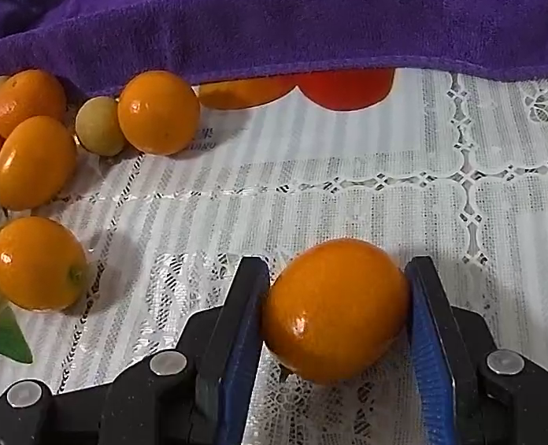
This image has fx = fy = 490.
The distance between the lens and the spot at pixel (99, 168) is 19.4cm.
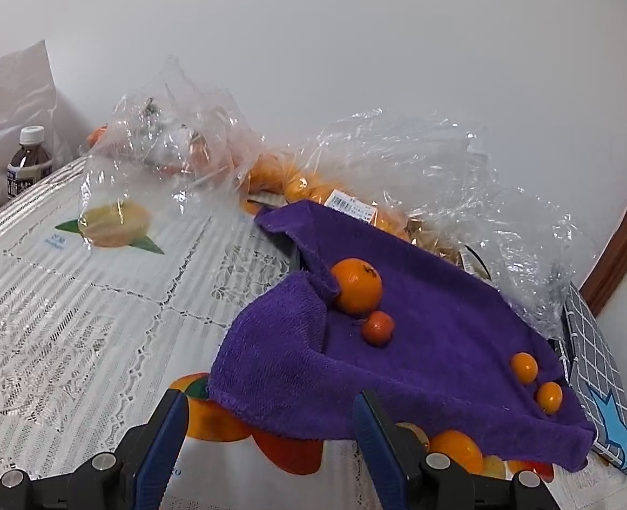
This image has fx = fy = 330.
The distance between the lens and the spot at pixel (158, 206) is 25.8cm.
